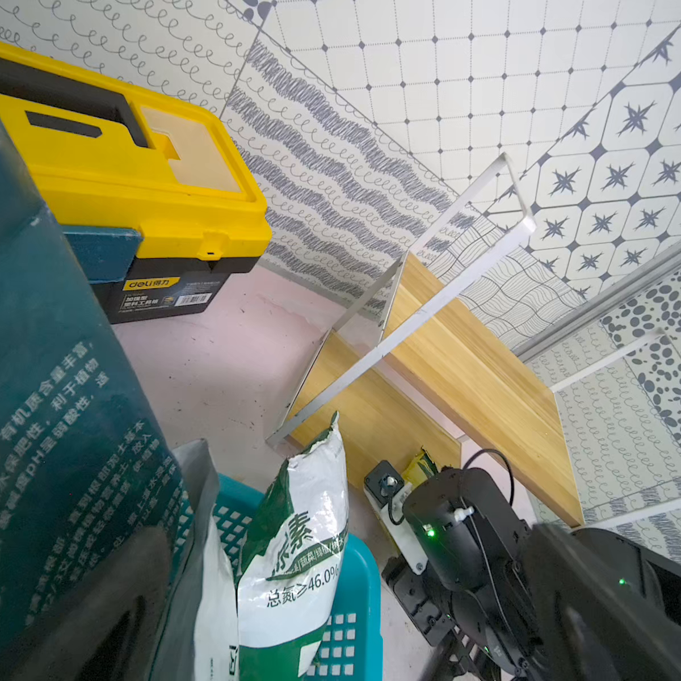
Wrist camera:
how much do we translate the arm in the plane perpendicular to the gripper's axis to target the teal basket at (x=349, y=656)
Answer in millimeters. Number only. Use signs: + is right and down.
(+1, +263)
How far is the teal basket beyond where the jaws currently end, along the gripper axis (millimeters)? Number only.
99
